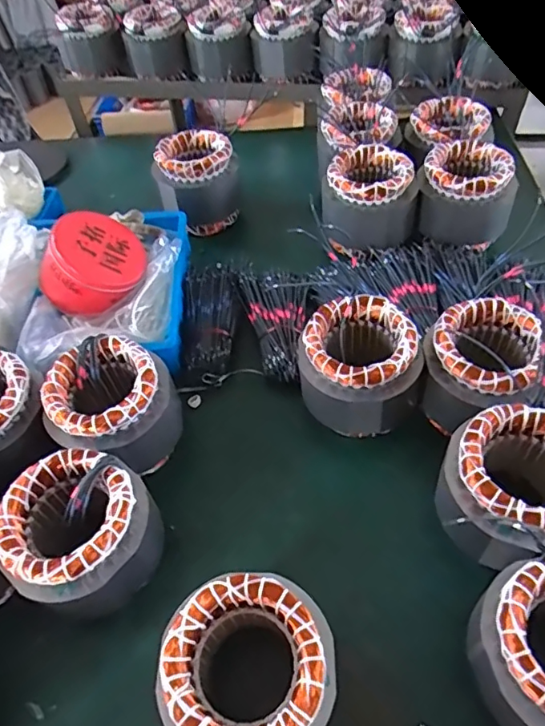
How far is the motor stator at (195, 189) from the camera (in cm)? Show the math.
Opposite edges: (195, 129), (195, 236)
Physical span ≈ 19.4 cm
Span in the image = 236 - 129 = 107 px
Focal length ≈ 520 px
Depth = focal length × physical span / span in the image = 520 × 19.4 / 107 = 94.3 cm
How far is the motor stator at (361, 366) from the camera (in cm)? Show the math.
Opposite edges: (361, 294), (361, 438)
Physical span ≈ 18.0 cm
Span in the image = 438 - 294 = 144 px
Depth = focal length × physical span / span in the image = 520 × 18.0 / 144 = 65.0 cm
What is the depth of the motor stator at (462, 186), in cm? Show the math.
Opposite edges: (467, 140), (467, 245)
Physical span ≈ 17.1 cm
Span in the image = 245 - 140 = 105 px
Depth = focal length × physical span / span in the image = 520 × 17.1 / 105 = 84.7 cm
